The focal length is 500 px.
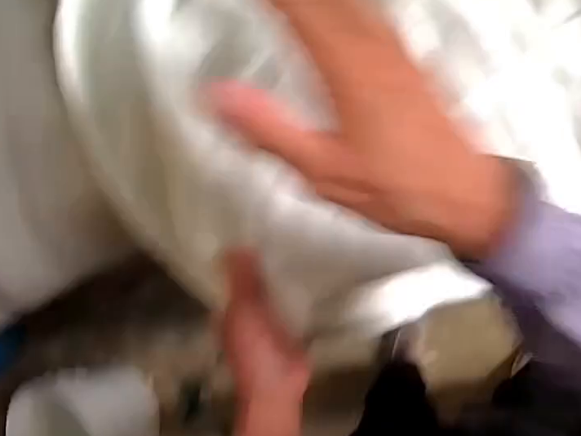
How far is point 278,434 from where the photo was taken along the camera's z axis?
337 millimetres

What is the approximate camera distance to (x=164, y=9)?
29.7 cm

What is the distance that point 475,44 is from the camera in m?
0.294

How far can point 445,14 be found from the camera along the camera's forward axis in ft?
0.939

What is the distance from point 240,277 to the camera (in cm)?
32.1

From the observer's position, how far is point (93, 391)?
2.885 ft
